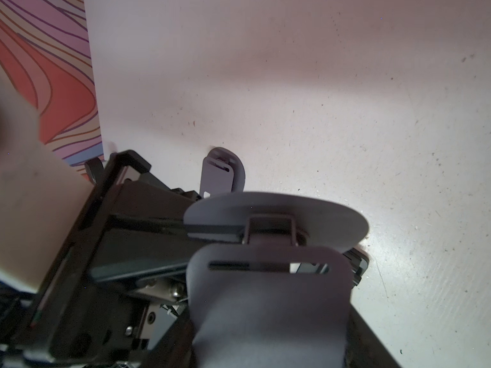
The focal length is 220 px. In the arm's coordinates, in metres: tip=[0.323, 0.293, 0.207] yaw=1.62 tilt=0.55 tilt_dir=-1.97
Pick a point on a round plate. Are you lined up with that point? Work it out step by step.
Round plate: pixel (342, 221)
Where the gripper would land: (350, 198)
Error right in the picture ≈ 0.022 m (as if seen from straight overhead; perspective puts the point's pixel left of the landing spot)
Error up in the picture ≈ 0.035 m (as if seen from straight overhead; perspective puts the point's pixel below the landing spot)
Picture right, in the arm's axes = (cos(yaw), sin(yaw)) = (cos(1.62), sin(1.62)) = (-0.049, 0.999)
Picture up, in the arm's axes = (-sin(yaw), cos(yaw)) = (-0.999, -0.049)
Move = error right × picture right + error up × picture up = 0.022 × (-0.049, 0.999) + 0.035 × (-0.999, -0.049) = (-0.036, 0.020) m
New position = tip + move = (0.323, 0.293) + (-0.036, 0.020) = (0.287, 0.313) m
Length of the move = √((-0.036)² + 0.020²) = 0.041 m
Lined up (within 0.02 m)? 0.041 ≥ 0.02, so no
